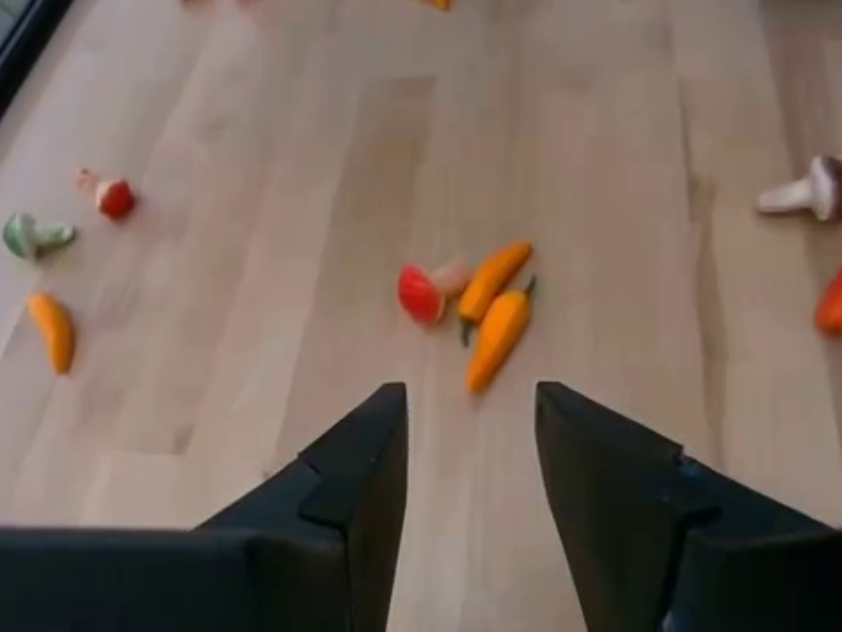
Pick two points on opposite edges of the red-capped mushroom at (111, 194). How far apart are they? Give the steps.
Real size ~ 3.7 cm
Endpoints: (86, 169), (128, 212)
Apparent size = sqrt((128 - 86)**2 + (212 - 169)**2) = 60 px
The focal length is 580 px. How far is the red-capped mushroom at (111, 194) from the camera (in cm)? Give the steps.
Distance from the camera = focal length * real size / apparent size = 580 * 3.7 / 60 = 35.8 cm
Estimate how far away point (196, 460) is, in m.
0.28
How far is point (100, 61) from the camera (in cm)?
45.1
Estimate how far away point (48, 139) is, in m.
0.42
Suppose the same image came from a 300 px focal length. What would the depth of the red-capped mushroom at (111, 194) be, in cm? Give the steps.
Distance from the camera = focal length * real size / apparent size = 300 * 3.7 / 60 = 18.5 cm
